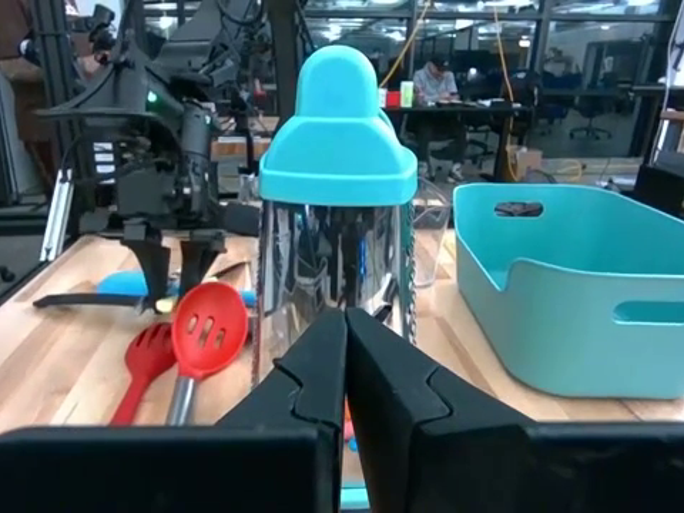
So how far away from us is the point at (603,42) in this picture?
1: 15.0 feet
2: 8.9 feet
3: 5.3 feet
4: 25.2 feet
1
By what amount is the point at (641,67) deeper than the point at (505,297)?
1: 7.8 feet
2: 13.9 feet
2
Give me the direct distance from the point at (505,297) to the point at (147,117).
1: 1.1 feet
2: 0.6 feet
1
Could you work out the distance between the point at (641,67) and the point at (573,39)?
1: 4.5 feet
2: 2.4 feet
2
